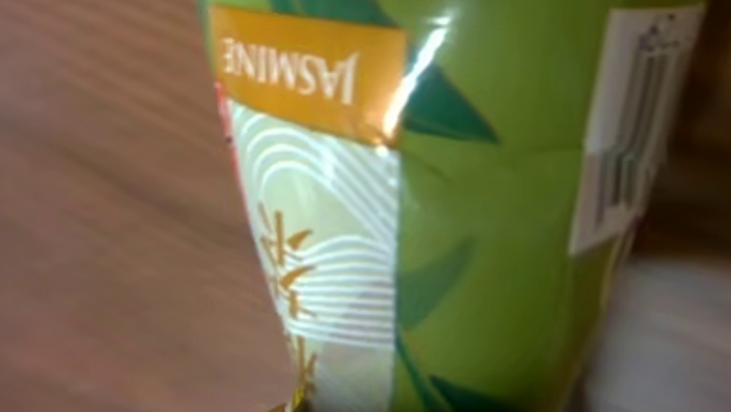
<question>Point to a packet, then give the depth in centimeters.</question>
<answer>(465, 115), 5 centimeters</answer>
<question>Taking depth into account, what's the distance between the white barcode label located at (636, 124) and the spot at (44, 186), in centimeters? No need to be exact.</question>
<answer>16 centimeters</answer>
